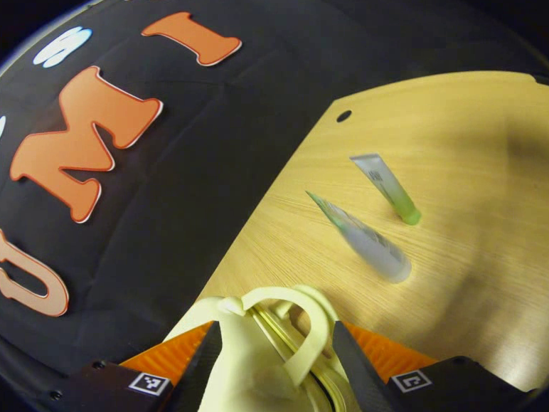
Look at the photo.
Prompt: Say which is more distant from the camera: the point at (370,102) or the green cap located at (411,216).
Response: The point at (370,102).

